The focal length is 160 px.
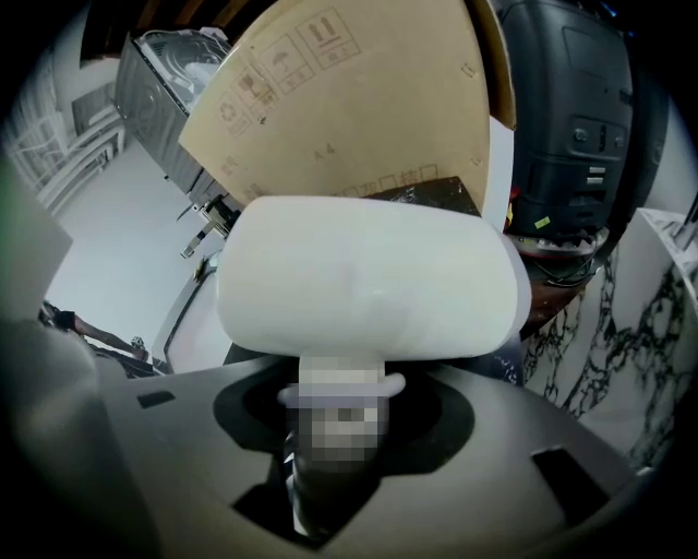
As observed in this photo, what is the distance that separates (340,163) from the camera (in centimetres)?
23.6

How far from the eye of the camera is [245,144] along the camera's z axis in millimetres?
211

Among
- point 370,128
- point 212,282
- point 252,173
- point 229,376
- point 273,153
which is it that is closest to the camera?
point 229,376

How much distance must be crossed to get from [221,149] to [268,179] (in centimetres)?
11.3

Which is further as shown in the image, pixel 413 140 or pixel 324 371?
pixel 413 140

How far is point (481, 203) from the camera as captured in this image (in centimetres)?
25.4

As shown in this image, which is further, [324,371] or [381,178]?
[381,178]

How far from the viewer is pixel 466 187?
23.2 centimetres

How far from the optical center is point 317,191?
29.3cm

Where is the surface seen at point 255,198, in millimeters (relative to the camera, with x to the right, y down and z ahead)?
(-207, -174, 325)

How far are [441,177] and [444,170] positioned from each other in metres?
0.013

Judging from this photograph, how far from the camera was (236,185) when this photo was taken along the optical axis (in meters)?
0.296

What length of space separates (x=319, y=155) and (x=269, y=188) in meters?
0.133

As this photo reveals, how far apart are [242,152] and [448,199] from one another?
1.121 ft

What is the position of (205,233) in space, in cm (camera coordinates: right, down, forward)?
(-33.2, -9.8, 30.9)

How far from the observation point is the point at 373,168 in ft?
0.781

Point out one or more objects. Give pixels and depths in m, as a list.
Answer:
- hair dryer [364, 288]: 0.056 m

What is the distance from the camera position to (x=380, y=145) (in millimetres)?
203
